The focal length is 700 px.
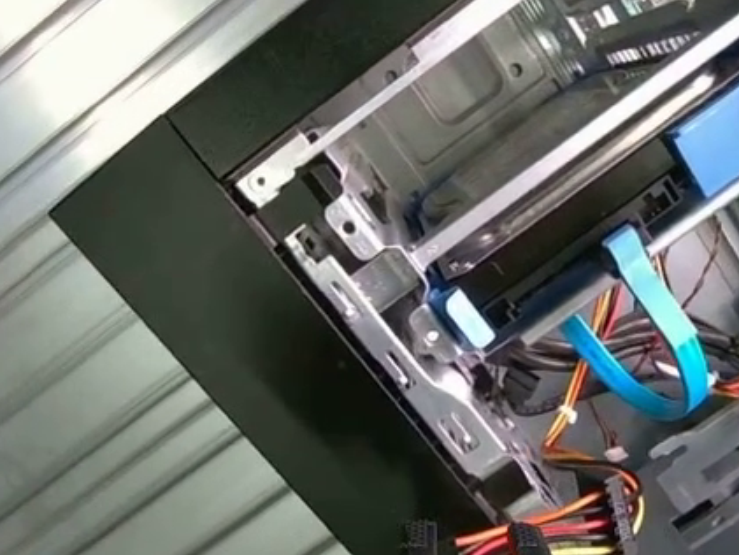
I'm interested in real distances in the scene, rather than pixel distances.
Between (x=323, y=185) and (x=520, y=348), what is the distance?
0.148 metres

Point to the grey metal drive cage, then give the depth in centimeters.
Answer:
[530,48], 31.5 centimeters

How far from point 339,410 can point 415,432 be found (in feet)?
0.065

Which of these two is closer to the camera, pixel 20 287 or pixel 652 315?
pixel 652 315

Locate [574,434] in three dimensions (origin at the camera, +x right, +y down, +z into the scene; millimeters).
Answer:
(109, 83, 359)

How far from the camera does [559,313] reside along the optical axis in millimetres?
192

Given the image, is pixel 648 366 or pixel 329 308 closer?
pixel 329 308

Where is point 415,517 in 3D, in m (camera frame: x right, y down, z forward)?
(0.012, 0.062, 0.179)

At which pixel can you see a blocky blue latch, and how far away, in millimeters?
(732,136), 171 millimeters

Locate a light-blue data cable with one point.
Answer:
(692,359)

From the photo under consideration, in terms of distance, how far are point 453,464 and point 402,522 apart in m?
0.020

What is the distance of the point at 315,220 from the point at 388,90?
3.8 cm

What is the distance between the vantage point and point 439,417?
0.582 ft

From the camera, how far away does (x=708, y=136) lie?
171 mm

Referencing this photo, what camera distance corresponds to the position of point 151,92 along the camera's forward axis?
327 mm

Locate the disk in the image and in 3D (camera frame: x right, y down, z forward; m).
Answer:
(557, 280), at (0.051, 0.001, 0.185)

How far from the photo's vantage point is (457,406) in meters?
0.177

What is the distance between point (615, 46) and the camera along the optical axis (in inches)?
10.96

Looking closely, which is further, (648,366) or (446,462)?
(648,366)

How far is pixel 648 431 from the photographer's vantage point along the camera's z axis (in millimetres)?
358

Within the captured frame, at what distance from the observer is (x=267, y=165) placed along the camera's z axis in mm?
164
